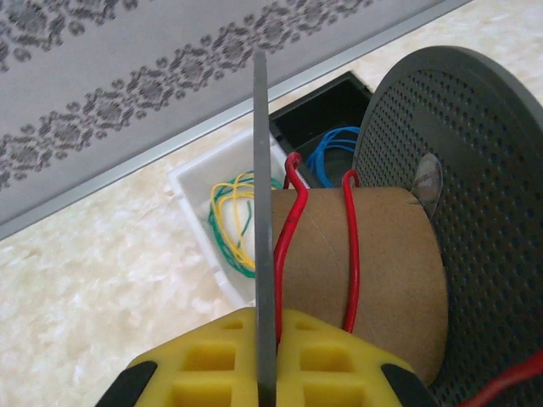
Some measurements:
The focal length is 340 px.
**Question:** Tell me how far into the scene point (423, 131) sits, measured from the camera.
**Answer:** 12.1 cm.

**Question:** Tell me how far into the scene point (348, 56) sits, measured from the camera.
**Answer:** 51.2 cm.

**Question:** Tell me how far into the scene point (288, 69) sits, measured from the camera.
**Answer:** 50.6 cm.

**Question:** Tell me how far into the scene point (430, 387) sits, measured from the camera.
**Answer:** 11.6 cm.

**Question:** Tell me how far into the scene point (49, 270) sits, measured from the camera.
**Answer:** 42.7 cm.

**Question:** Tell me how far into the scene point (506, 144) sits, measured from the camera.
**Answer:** 8.3 cm.

